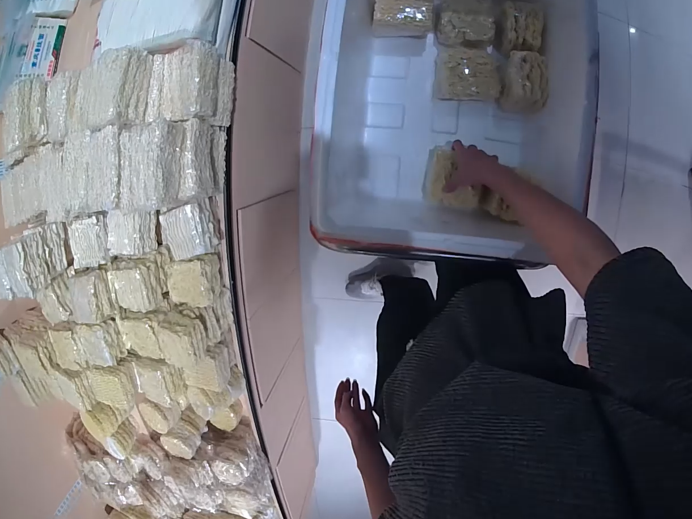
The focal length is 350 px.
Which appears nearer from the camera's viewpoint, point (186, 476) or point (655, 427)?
point (655, 427)

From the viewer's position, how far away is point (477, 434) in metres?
0.282

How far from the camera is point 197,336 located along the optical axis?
2.485 feet

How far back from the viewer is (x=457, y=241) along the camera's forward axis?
51.3 centimetres

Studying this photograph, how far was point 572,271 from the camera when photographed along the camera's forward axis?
0.371m

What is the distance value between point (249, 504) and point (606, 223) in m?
1.940

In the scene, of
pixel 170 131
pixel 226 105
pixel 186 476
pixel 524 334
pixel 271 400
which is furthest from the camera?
pixel 271 400

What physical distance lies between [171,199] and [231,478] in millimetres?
853

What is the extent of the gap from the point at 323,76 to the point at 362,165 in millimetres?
303

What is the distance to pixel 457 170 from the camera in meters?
0.661

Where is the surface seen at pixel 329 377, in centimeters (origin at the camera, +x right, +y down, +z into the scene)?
(-9.5, 61.7, 176.8)

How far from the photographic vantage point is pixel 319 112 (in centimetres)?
50.8

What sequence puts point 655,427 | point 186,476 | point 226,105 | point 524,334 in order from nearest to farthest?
point 655,427 → point 524,334 → point 226,105 → point 186,476

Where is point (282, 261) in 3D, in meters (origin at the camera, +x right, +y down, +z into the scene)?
(-0.235, 0.005, 1.283)

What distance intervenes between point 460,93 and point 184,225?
64.7 cm

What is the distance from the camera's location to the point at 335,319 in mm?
1638

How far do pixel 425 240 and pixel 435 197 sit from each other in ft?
0.774

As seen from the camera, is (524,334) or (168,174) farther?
(168,174)

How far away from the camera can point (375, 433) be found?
66.2 centimetres

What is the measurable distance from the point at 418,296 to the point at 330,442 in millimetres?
1305

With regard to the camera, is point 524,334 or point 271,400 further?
point 271,400

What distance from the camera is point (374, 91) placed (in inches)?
28.59

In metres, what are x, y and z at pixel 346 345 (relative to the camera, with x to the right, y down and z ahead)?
(0.001, 0.417, 1.659)
